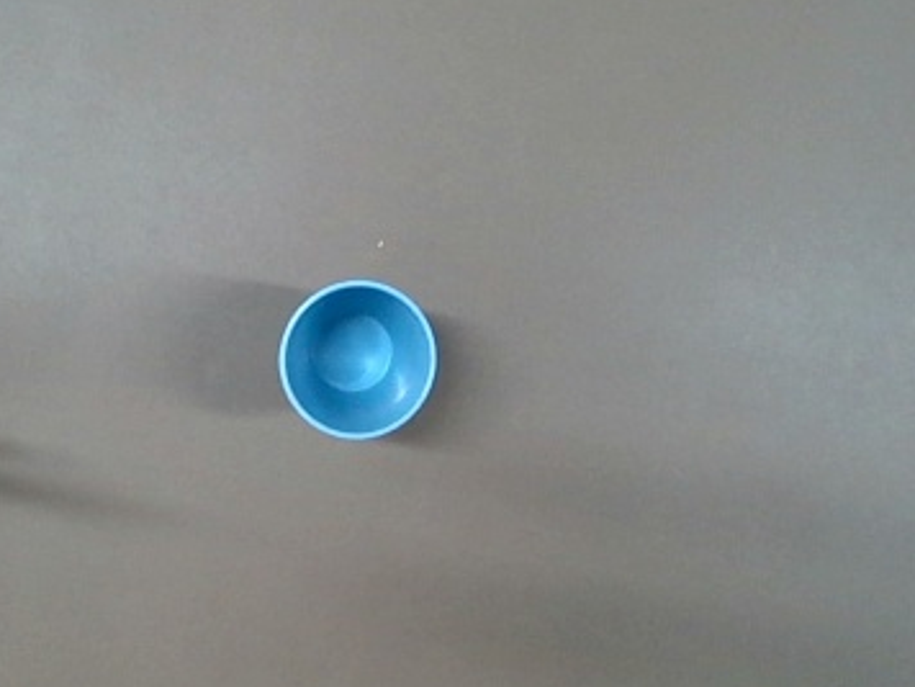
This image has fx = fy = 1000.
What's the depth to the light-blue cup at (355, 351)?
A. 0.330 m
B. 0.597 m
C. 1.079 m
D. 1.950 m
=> B
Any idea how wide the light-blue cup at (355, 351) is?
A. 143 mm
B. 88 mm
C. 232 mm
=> B
